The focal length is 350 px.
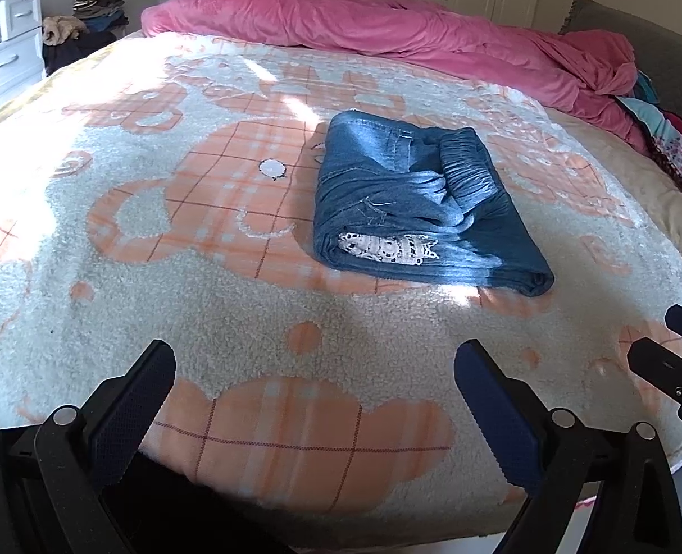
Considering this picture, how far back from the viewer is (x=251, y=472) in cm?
15.0

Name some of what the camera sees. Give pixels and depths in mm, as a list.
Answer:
- denim pants (417,205): 203 mm
- fleece blanket (100,258): 197 mm

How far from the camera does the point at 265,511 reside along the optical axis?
0.145 meters

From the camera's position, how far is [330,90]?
0.475m

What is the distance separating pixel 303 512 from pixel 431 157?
10.71 inches

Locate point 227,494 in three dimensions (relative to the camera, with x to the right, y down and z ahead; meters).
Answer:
(-0.056, 0.114, 0.147)

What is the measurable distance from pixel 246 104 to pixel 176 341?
13.48 inches

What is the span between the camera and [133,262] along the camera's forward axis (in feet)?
0.664

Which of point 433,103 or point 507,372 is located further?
point 433,103

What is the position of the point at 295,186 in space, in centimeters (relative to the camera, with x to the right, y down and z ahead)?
(-3.8, -7.6, 28.4)

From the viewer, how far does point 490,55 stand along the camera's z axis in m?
0.729

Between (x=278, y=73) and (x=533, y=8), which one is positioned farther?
(x=533, y=8)

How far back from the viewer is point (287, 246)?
235 millimetres

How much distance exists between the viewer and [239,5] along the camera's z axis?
24.44 inches

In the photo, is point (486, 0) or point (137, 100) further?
point (486, 0)

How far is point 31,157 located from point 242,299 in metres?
0.340

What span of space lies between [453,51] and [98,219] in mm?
879

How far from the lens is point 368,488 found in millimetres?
153
